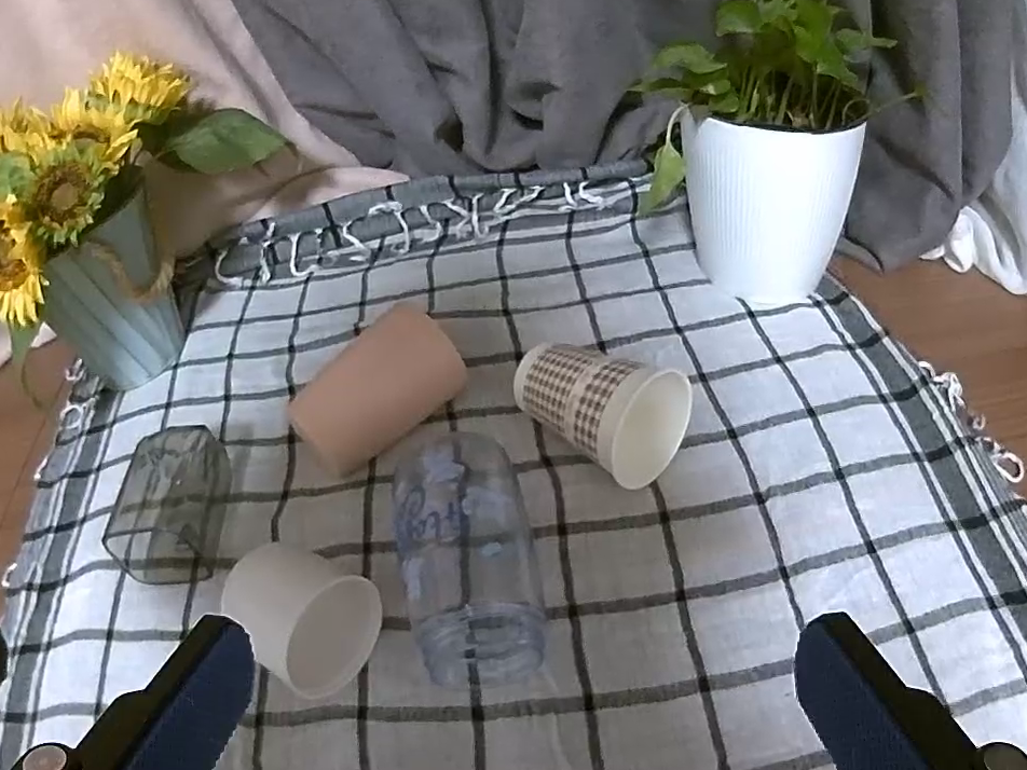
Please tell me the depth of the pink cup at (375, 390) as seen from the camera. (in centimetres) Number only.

41.0

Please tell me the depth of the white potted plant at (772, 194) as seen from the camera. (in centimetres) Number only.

42.1

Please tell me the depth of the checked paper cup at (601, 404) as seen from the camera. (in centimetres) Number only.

36.7

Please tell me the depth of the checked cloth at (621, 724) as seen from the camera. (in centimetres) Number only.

30.1

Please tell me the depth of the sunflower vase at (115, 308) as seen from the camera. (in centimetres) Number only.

47.2

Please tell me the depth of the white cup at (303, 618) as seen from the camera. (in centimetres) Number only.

29.1

